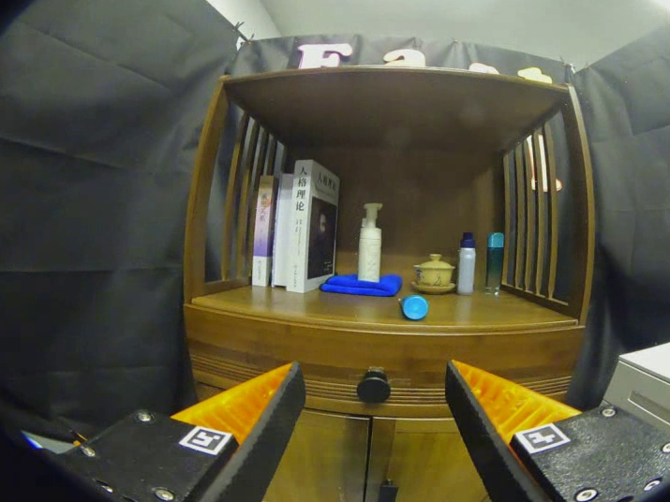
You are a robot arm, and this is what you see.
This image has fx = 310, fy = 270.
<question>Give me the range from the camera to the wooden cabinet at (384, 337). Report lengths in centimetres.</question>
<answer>Approximately 32.7 cm.</answer>
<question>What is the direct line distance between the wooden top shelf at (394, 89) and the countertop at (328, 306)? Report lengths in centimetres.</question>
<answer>That's roughly 38.7 cm.</answer>
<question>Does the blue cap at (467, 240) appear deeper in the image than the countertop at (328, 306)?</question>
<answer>Yes.</answer>
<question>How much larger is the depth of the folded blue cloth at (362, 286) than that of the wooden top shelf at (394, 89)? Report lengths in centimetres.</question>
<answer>Something like 15.0 cm.</answer>
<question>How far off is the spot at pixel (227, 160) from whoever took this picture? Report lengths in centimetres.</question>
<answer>The depth is 105.0 cm.</answer>
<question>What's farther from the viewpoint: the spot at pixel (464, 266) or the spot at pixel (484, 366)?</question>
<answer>I'd go with the spot at pixel (464, 266).</answer>
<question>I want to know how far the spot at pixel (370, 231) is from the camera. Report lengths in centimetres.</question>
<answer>Its depth is about 60.0 cm.</answer>
